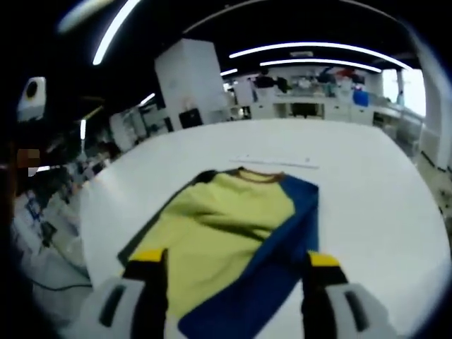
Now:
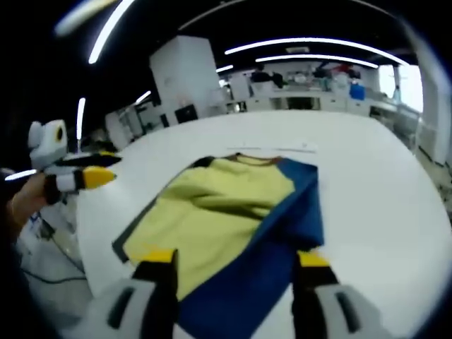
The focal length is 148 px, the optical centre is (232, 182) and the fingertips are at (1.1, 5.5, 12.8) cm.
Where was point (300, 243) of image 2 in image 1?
[300, 265]
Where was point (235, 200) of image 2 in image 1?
[237, 221]
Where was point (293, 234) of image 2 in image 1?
[293, 256]
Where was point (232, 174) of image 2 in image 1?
[234, 192]
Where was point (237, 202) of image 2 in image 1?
[239, 222]
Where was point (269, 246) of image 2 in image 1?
[268, 267]
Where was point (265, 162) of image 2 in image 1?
[268, 178]
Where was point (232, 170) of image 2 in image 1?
[234, 187]
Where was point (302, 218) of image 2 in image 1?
[302, 241]
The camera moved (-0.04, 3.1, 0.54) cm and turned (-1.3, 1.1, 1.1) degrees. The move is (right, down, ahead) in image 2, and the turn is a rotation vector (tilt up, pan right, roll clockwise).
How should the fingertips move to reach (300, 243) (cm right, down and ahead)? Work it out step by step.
Match in image 1: (300, 265)
Lens distortion: too large to triangulate
Estimated depth ≈ 16.4 cm
Right of the camera ≈ 8.7 cm
Down from the camera ≈ 7.7 cm
Offset = (right, down, depth) − fingertips = (8.7, 7.7, 16.4) − (1.1, 5.5, 12.8) = (7.6, 2.2, 3.6) cm
If I closed now, would that point be between the fingertips? no
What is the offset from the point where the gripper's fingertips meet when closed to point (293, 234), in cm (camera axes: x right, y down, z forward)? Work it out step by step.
Match in image 1: (293, 256)
Lens distortion: too large to triangulate
Estimated depth ≈ 16.7 cm
Right of the camera ≈ 7.7 cm
Down from the camera ≈ 6.4 cm
Offset = (right, down, depth) − fingertips = (7.7, 6.4, 16.7) − (1.1, 5.5, 12.8) = (6.6, 0.9, 3.9) cm
If I closed now, would that point be between the fingertips? no
